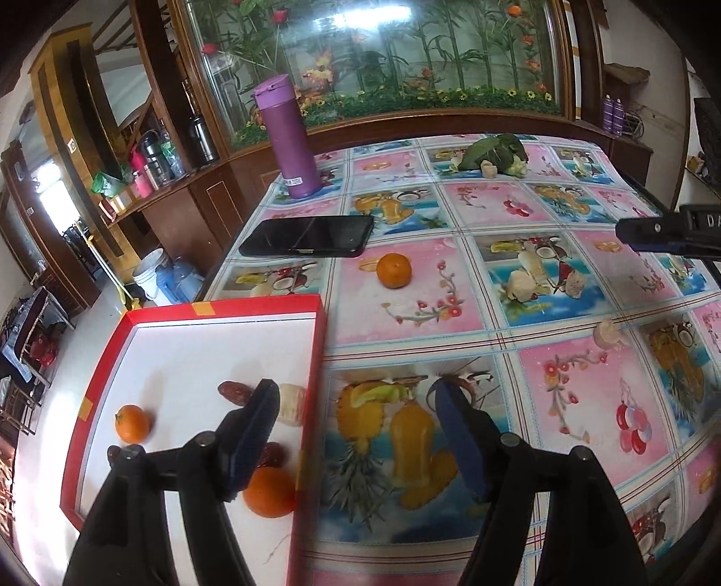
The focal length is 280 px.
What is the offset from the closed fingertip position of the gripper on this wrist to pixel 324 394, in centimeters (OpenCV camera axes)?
(-2.3, 2.7, 6.6)

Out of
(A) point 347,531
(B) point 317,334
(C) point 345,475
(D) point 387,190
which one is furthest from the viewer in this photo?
(D) point 387,190

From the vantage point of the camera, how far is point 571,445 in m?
0.125

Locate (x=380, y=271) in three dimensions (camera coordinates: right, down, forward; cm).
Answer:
(2.1, -3.5, 24.5)

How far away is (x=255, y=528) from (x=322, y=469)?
0.210 ft

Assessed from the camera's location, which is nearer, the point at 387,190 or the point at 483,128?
the point at 387,190

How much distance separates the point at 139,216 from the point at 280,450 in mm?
2152

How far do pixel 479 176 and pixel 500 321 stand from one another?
30.8cm

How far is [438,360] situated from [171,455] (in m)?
0.177

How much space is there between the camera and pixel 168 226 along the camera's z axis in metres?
1.270

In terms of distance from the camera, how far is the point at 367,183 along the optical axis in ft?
1.424

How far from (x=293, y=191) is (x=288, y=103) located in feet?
0.522

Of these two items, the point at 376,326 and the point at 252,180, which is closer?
the point at 376,326

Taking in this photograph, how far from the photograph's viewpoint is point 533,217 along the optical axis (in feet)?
0.947

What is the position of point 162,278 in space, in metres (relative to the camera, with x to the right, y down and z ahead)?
(-1.153, -0.189, 1.346)

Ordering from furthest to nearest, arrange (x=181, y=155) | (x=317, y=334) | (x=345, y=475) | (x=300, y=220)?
(x=181, y=155), (x=300, y=220), (x=317, y=334), (x=345, y=475)

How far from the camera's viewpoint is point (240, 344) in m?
0.233

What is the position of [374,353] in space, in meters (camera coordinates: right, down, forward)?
(0.014, 0.033, 0.212)

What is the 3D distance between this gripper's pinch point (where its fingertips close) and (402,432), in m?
0.064

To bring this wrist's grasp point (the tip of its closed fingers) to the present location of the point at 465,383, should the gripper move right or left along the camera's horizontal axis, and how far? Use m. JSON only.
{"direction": "right", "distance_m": 0.076}

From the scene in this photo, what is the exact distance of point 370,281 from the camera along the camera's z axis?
0.877 feet

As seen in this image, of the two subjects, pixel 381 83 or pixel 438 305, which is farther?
pixel 381 83

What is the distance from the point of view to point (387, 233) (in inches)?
12.45

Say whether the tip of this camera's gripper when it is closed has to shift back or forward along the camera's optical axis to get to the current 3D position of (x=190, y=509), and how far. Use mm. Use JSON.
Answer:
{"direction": "back", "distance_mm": 87}

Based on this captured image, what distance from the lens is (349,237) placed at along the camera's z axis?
0.311 m

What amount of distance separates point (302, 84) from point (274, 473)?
1377 millimetres

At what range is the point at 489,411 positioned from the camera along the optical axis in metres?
0.160
